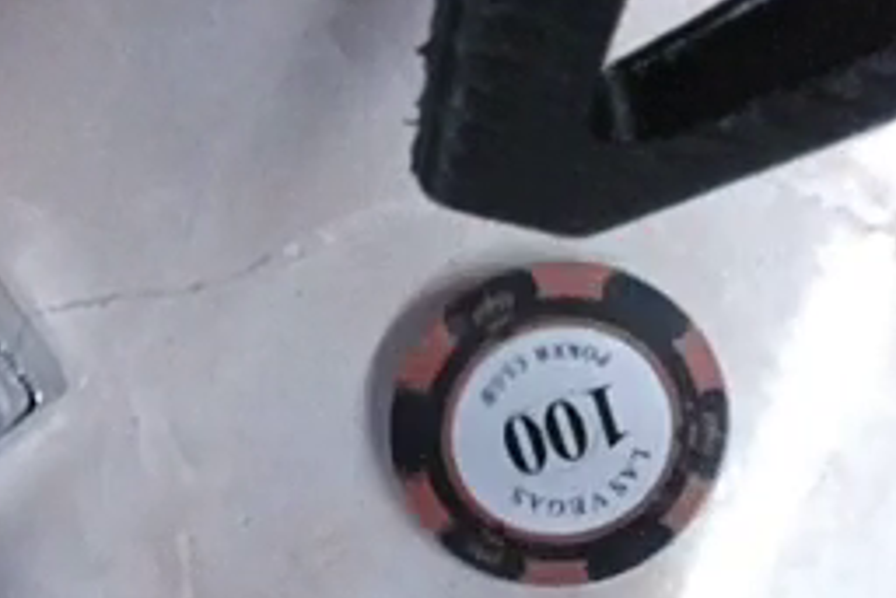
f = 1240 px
Query: the chip @ column 558, row 403, width
In centimeters, please. Roughly is fine.
Result: 4 cm
